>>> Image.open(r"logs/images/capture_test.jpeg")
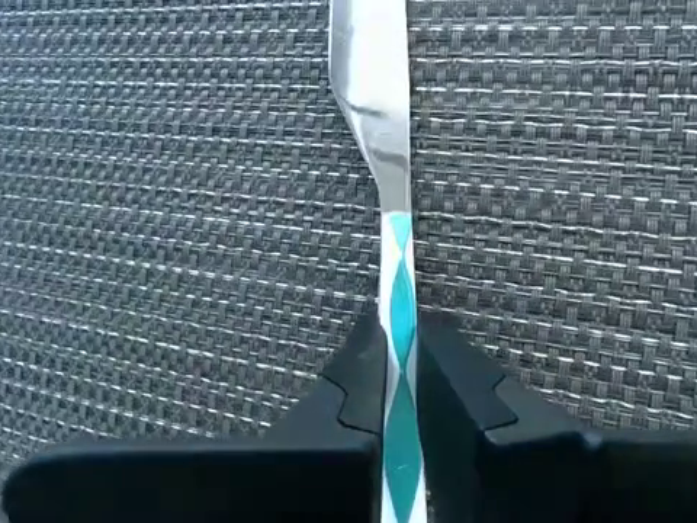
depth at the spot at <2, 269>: 5.8 inches
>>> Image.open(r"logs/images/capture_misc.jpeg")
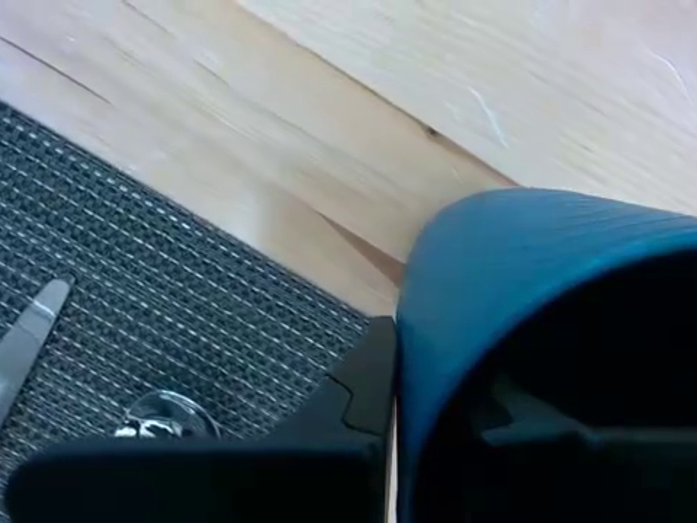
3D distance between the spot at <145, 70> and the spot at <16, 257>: 3.5 inches
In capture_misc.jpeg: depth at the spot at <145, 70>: 6.8 inches
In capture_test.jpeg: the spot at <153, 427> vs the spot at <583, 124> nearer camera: The spot at <583, 124>
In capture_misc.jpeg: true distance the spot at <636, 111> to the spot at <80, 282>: 8.6 inches
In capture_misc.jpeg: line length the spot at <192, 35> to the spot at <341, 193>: 3.0 inches
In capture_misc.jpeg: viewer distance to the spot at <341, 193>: 6.9 inches
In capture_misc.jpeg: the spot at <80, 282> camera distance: 7.4 inches
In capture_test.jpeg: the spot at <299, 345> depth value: 4.6 inches
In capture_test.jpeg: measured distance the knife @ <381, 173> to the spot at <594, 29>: 2.2 inches
